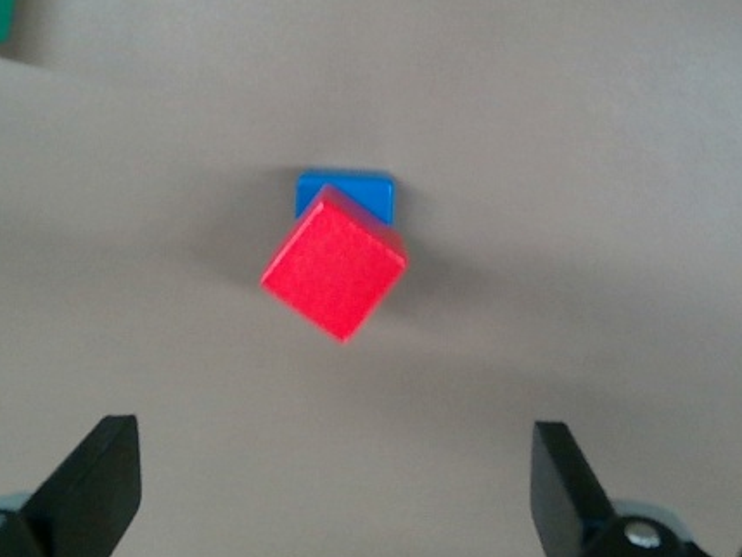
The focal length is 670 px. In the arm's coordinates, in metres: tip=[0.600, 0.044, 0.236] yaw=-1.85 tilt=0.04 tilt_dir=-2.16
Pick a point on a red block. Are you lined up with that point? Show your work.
Red block: pixel (338, 263)
Where the gripper would land: (348, 293)
Offset right in the image ≈ -0.004 m
Offset up in the image ≈ 0.013 m
Image right, in the arm's axes = (cos(yaw), sin(yaw)) = (cos(-1.85), sin(-1.85)) = (-0.276, -0.961)
Image up, in the arm's axes = (-sin(yaw), cos(yaw)) = (0.961, -0.276)
Move = offset right · image right + offset up · image up = -0.004 · (-0.276, -0.961) + 0.013 · (0.961, -0.276) = (0.014, 0.000) m
Target = tip + move = (0.600, 0.044) + (0.014, 0.000) = (0.614, 0.044) m
Distance to move = √(0.014² + 0.000²) = 0.014 m
Lined up (within 0.02 m)? 0.014 < 0.02, so yes
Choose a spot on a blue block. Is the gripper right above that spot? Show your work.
Blue block: pixel (369, 189)
Where the gripper would land: (348, 293)
Offset right in the image ≈ 0.011 m
Offset up in the image ≈ 0.038 m
Image right, in the arm's axes = (cos(yaw), sin(yaw)) = (cos(-1.85), sin(-1.85)) = (-0.276, -0.961)
Image up, in the arm's axes = (-sin(yaw), cos(yaw)) = (0.961, -0.276)
Move = offset right · image right + offset up · image up = 0.011 · (-0.276, -0.961) + 0.038 · (0.961, -0.276) = (0.033, -0.021) m
Target = tip + move = (0.600, 0.044) + (0.033, -0.021) = (0.633, 0.023) m
Distance to move = √(0.033² + (-0.021)²) = 0.039 m
Lined up (within 0.02 m)? 0.039 ≥ 0.02, so no
